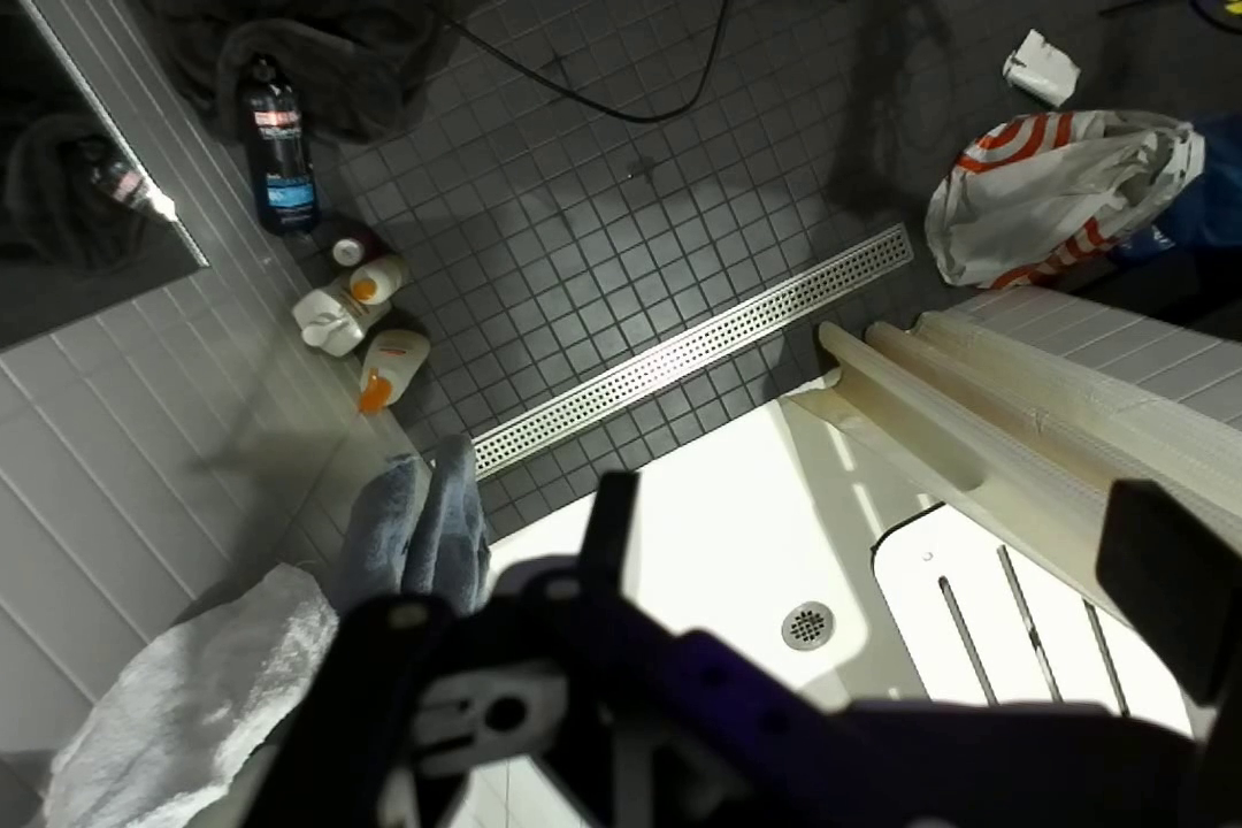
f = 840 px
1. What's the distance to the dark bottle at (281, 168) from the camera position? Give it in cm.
109.7cm.
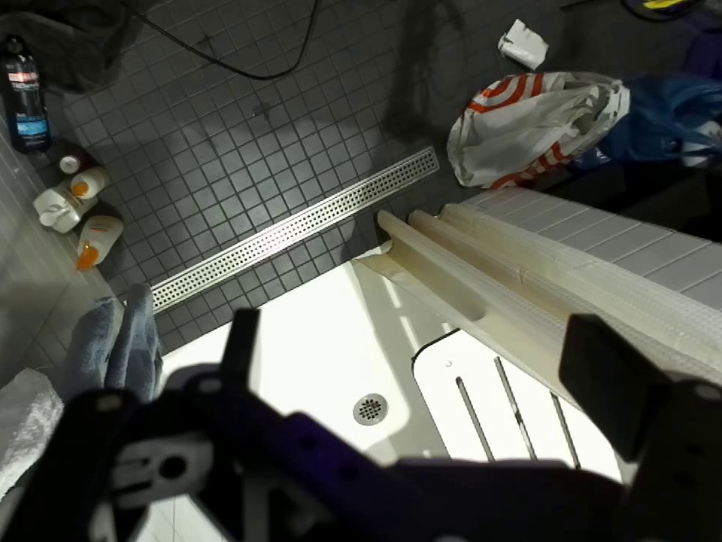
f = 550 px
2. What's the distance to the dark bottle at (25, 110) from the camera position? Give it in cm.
109.8cm.
